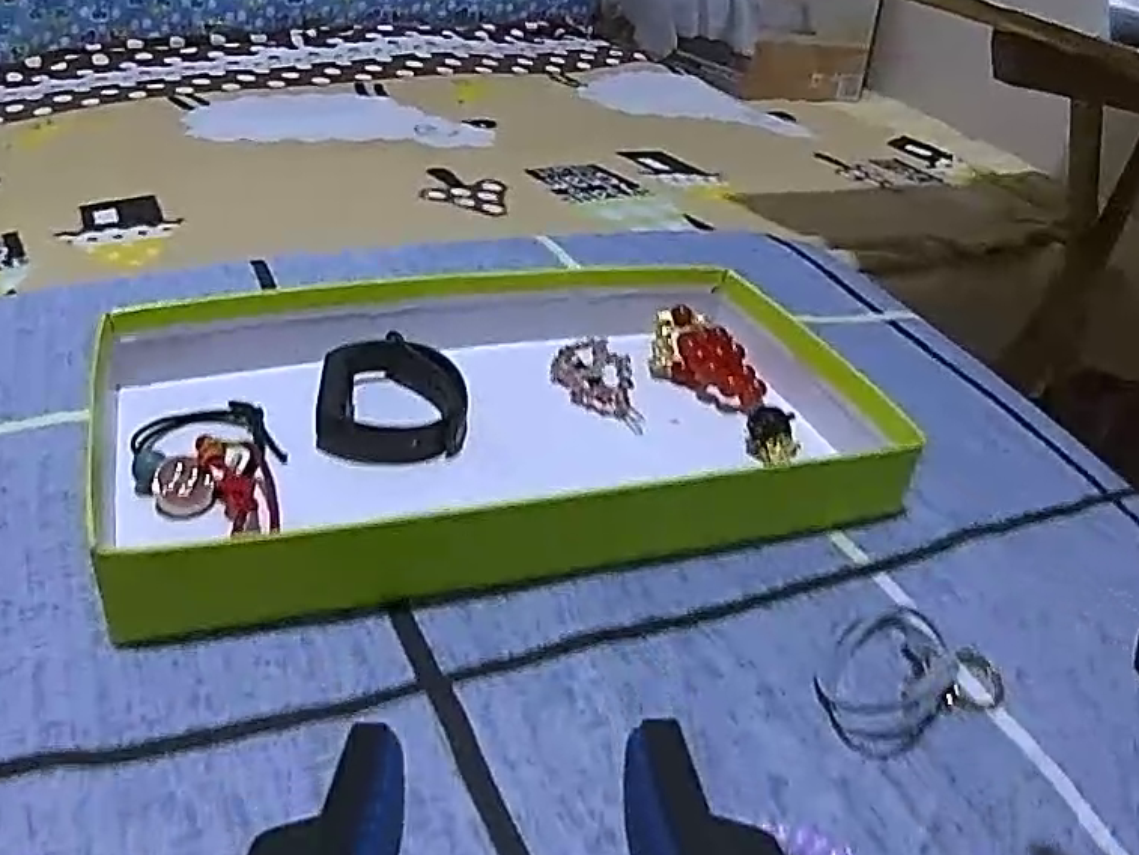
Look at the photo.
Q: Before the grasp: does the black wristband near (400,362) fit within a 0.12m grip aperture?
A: Yes
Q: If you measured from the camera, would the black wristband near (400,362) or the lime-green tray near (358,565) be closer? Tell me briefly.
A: The lime-green tray is nearer.
